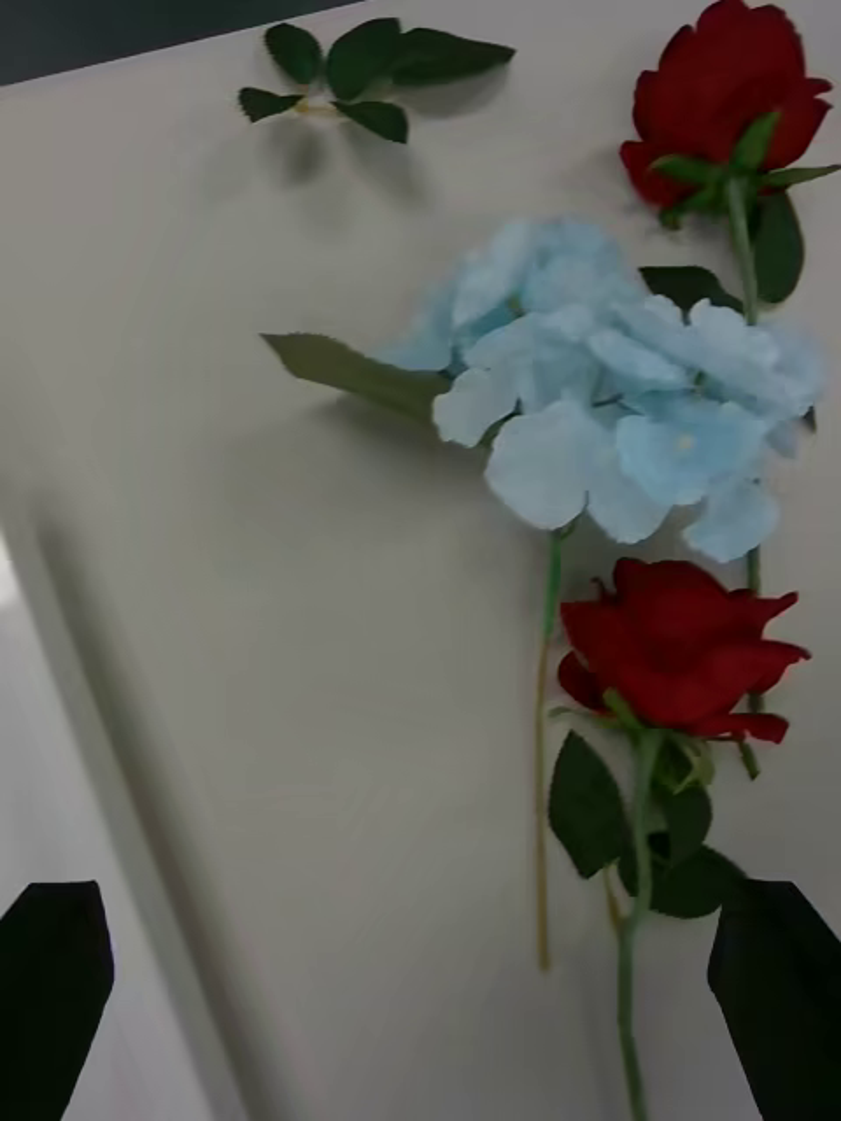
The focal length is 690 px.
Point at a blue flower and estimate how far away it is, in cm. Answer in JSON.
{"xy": [605, 412], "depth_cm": 22.4}
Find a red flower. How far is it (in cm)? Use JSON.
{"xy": [673, 640], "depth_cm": 24.2}
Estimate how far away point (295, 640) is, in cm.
28.9
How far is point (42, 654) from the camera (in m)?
0.253
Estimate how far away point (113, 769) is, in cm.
26.7
